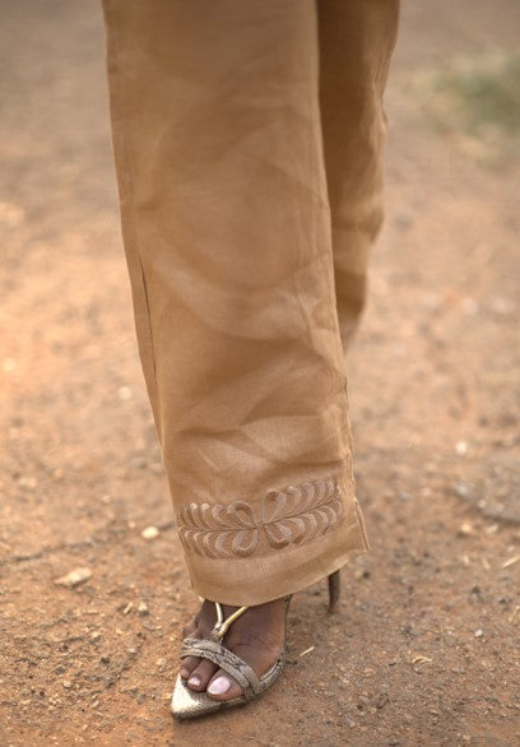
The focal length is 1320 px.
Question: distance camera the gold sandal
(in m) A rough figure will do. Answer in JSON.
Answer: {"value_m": 1.3}

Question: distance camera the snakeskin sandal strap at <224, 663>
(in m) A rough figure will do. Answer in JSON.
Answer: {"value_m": 1.3}

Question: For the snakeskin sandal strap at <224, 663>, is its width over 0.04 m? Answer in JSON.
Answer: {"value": false}

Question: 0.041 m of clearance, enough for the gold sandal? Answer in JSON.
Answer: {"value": false}

